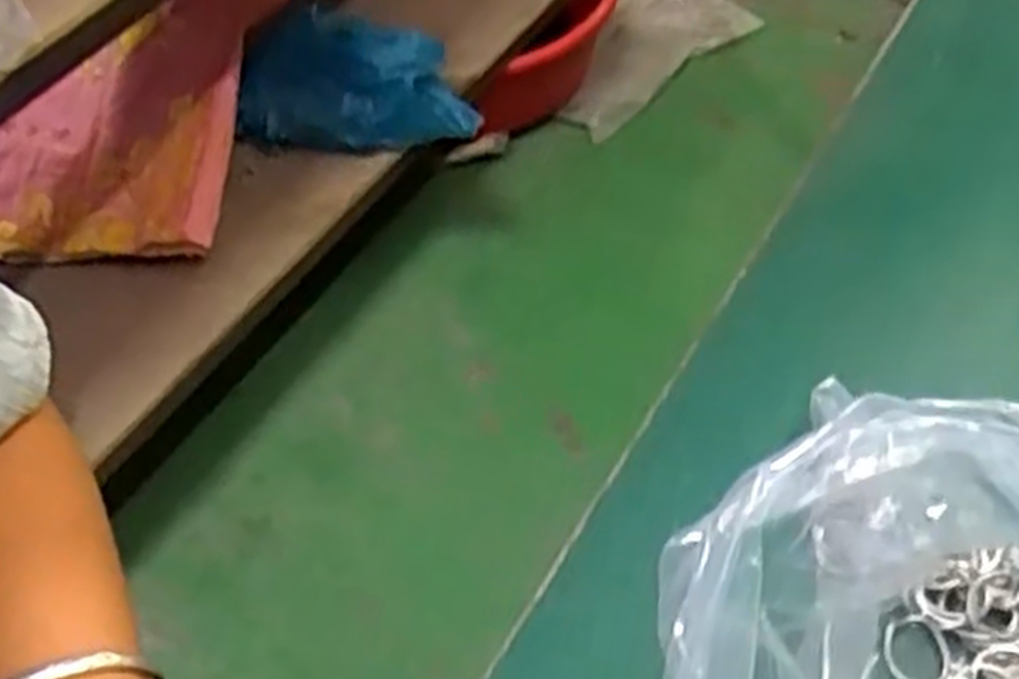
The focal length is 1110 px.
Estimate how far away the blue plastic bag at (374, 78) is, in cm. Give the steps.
Edge pixels: (239, 89), (482, 119)
Physical size ≈ 27.2 cm
Size in pixels = √((482 - 239)² + (119 - 89)²) = 245 px
Distance from the camera = focal length · physical size / size in pixels = 1110 · 27.2 / 245 = 123.2 cm
